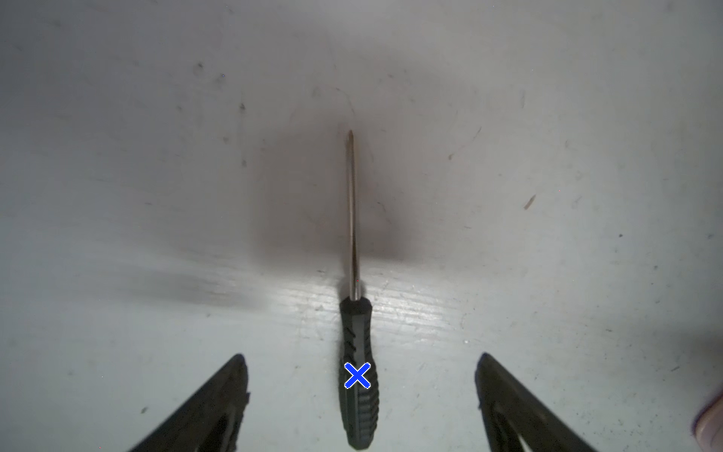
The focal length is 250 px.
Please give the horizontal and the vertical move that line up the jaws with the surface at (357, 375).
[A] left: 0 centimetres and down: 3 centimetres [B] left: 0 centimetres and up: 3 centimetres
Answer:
[A] left: 0 centimetres and down: 3 centimetres
